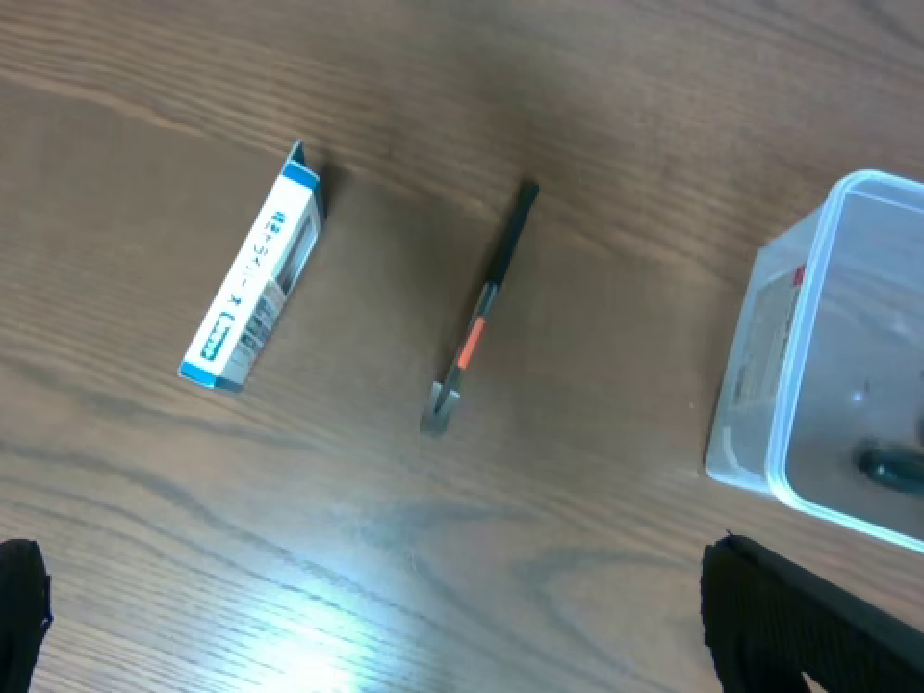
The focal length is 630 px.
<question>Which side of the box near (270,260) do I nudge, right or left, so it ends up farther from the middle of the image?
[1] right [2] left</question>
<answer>[1]</answer>
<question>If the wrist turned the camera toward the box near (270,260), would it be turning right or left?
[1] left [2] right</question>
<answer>[1]</answer>
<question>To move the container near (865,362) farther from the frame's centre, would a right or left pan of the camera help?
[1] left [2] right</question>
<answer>[1]</answer>
